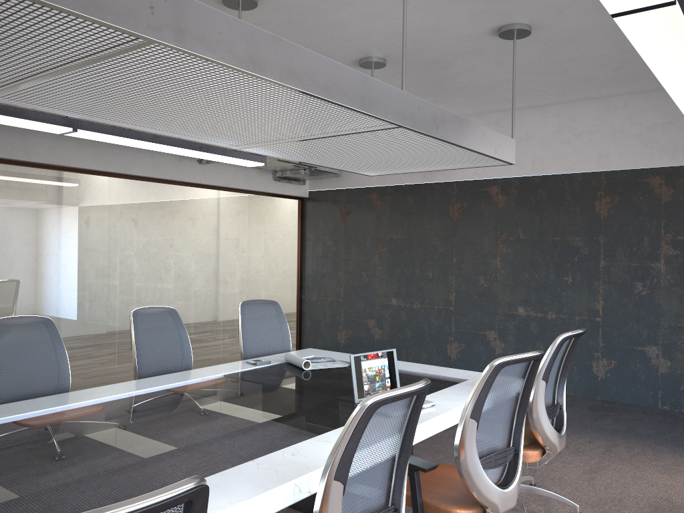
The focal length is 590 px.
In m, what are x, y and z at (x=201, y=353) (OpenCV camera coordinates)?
(-1.83, 1.26, 7.70)

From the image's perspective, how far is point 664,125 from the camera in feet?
20.4

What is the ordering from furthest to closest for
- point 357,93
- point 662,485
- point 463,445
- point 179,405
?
point 662,485 > point 179,405 > point 357,93 > point 463,445

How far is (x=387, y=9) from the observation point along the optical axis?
4.29 m

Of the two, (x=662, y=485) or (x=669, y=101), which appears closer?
(x=662, y=485)

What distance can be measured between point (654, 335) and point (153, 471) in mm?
5685

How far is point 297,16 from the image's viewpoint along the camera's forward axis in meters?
4.43

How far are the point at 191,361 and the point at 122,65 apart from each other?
2.62m

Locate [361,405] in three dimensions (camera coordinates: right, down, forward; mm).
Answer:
(60, 451, 1791)

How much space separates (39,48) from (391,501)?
2.09 meters

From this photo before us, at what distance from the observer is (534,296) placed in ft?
23.1

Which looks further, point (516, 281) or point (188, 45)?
point (516, 281)

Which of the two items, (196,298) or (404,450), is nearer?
(404,450)

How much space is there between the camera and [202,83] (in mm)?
2594

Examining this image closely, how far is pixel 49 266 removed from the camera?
6.11 m

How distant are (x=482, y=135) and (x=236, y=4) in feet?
6.40

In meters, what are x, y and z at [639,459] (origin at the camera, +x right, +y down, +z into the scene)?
(2.33, 1.59, 4.63)

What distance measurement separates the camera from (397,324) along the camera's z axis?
818 centimetres

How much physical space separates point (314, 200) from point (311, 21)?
15.3 ft

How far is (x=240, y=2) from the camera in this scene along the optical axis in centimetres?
410

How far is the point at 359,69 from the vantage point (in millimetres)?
5681

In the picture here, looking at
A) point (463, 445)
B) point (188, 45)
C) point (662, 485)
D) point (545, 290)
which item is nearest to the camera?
point (188, 45)

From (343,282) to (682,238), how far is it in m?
4.41
